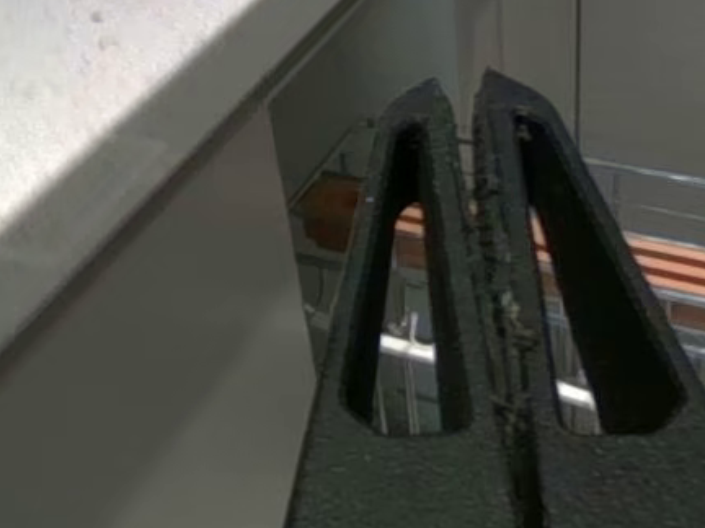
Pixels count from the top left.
- the surface at (44,105) z distance from camera: 0.418 metres
- the surface at (627,105) z distance from camera: 0.848 metres
- the surface at (376,51) z distance from camera: 0.832 metres
- the surface at (286,48) z distance from camera: 0.508 metres
- the surface at (682,90) z distance from camera: 0.818 metres
- the surface at (128,351) z distance from camera: 0.486 metres
- range to the surface at (583,31): 0.823 metres
- the surface at (583,31) / the surface at (627,105) distance: 0.072 metres
